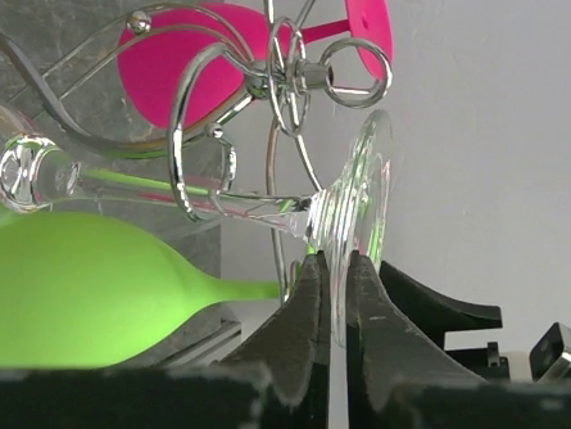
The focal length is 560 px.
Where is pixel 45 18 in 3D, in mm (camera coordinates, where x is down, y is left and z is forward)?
(-185, 225, 544)

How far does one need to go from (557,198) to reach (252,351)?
2.522ft

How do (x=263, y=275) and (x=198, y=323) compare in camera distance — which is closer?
(x=198, y=323)

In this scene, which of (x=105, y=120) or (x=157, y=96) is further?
(x=105, y=120)

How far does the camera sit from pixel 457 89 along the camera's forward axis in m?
0.787

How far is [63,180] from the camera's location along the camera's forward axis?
0.619 feet

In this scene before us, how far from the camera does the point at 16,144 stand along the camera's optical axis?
0.617 feet

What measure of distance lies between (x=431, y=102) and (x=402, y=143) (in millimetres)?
75

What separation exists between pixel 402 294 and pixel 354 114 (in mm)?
444

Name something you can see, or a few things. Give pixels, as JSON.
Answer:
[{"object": "wine glass rack", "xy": [272, 77]}]

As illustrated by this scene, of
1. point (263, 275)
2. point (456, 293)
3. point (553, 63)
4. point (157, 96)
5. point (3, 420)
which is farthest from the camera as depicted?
point (263, 275)

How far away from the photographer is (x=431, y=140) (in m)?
0.808

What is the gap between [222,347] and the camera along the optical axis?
0.894m

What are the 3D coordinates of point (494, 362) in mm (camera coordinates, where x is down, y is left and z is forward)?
(120, -170, 438)

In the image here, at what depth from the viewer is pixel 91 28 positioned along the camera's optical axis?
60.2 centimetres

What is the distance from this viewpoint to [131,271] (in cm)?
25.9

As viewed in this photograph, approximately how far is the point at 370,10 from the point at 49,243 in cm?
22.9

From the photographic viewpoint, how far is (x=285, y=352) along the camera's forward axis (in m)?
0.083
